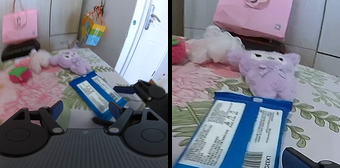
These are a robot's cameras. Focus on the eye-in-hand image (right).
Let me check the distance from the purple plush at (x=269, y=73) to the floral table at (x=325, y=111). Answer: 3.4 inches
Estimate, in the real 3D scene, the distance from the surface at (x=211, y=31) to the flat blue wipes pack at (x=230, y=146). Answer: 9.1 inches
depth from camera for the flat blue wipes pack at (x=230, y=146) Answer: 6.1 inches
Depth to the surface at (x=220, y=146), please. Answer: 6.1 inches
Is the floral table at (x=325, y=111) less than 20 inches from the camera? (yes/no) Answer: Yes
